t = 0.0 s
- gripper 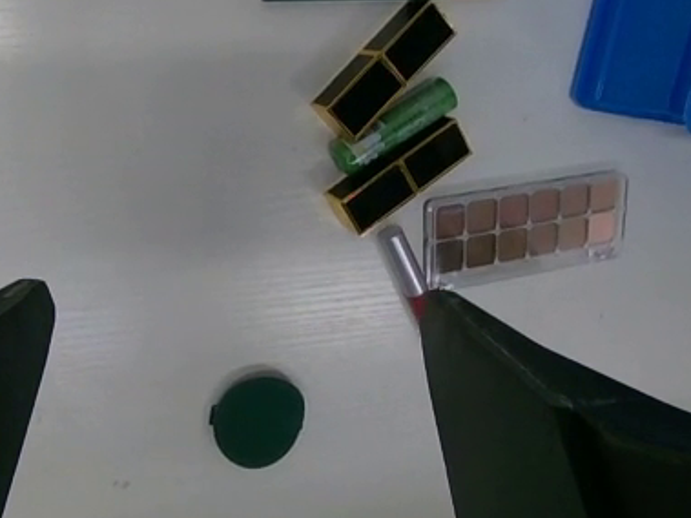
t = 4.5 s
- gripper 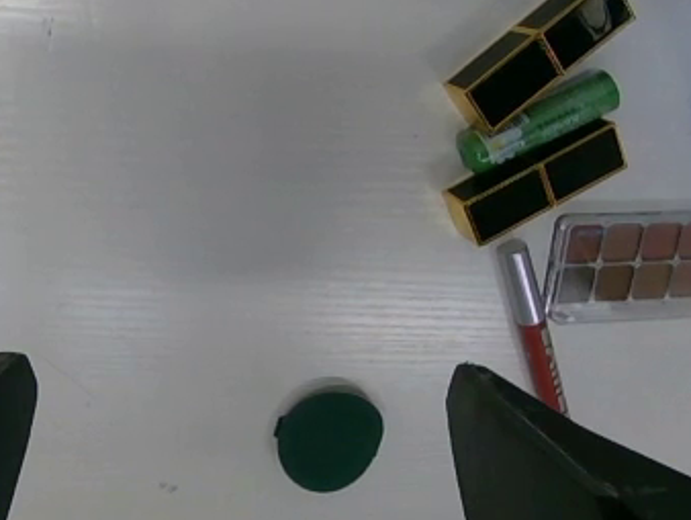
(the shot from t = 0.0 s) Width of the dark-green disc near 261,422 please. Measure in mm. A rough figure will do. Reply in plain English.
The real width of the dark-green disc near 261,422 is roughly 54 mm.
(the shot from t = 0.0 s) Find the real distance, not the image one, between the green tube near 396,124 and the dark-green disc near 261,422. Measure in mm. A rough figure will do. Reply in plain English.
The distance separating the green tube near 396,124 and the dark-green disc near 261,422 is roughly 174 mm.
